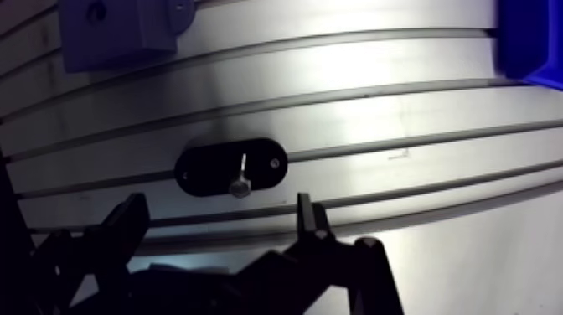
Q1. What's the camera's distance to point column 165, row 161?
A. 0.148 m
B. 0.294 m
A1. B.

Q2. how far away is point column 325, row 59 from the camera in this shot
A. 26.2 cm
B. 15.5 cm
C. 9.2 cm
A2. A.

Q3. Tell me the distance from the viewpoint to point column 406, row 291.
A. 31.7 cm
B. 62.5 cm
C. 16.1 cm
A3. A.

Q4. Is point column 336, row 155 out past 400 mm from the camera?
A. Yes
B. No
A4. B.

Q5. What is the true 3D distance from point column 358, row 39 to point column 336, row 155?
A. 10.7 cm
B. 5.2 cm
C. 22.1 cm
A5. A.

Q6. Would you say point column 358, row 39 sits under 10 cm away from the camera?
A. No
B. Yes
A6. A.

